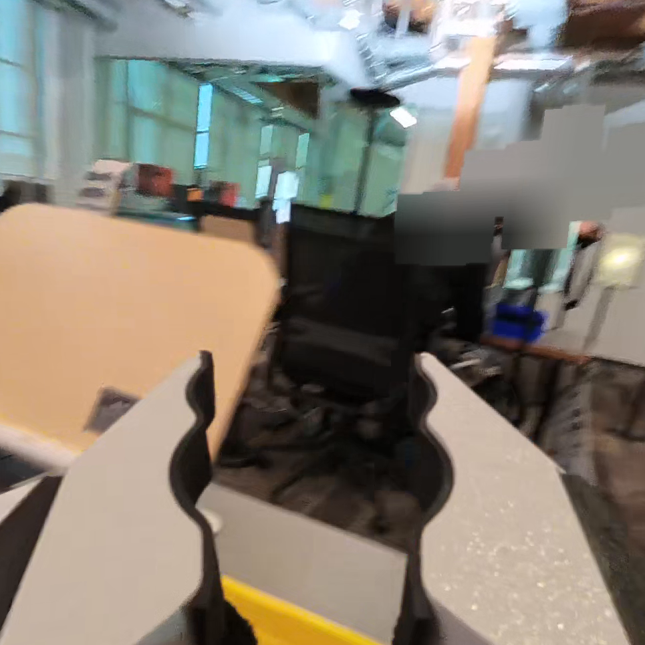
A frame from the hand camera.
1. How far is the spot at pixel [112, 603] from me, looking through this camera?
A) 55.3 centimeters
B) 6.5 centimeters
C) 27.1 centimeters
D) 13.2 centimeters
B)
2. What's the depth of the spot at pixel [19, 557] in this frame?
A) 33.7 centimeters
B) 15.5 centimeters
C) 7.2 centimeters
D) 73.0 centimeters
C)
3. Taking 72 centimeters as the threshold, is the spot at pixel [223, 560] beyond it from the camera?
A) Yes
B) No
B)
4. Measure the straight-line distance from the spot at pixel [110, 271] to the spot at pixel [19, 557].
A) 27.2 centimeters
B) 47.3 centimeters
B)
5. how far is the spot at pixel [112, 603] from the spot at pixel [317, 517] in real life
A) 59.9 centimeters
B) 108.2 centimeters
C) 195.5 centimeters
C)
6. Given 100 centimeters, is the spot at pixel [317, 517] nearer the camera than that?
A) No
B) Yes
A)
